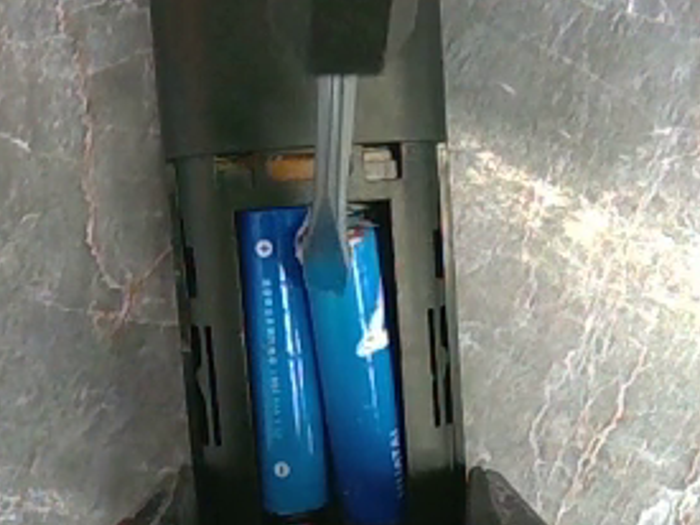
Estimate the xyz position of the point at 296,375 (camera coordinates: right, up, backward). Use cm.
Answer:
(-0.7, -1.6, -13.7)

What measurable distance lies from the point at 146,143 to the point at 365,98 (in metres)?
0.035

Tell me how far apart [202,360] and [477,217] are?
46 mm

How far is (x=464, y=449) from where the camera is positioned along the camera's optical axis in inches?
5.61

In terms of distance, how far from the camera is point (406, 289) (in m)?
0.139

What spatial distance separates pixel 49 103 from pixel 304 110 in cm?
4.1

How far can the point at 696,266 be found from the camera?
0.501ft

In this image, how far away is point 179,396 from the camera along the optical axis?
150mm

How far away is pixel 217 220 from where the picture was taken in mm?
137

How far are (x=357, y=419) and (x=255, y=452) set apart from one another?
0.049 feet

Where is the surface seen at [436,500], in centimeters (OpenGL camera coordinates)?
(1.2, -3.4, -14.0)

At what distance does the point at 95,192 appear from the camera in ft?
0.489

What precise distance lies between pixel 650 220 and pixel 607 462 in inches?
1.48

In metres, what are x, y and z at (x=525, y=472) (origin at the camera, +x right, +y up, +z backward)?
(0.027, -0.033, -0.152)

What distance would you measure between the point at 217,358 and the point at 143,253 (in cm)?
2.3

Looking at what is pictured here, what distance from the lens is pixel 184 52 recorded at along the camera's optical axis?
0.443ft

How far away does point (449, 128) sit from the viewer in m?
0.151

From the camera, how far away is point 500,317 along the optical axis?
5.97 inches
